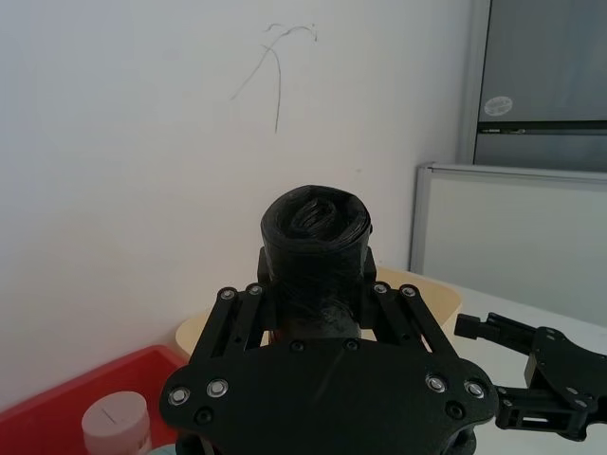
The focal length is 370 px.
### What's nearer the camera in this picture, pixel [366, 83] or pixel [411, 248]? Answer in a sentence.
Pretty sure it's pixel [366, 83].

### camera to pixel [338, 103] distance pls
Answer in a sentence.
The camera is 0.664 metres from pixel [338, 103].

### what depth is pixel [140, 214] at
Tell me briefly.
0.408 metres, roughly.

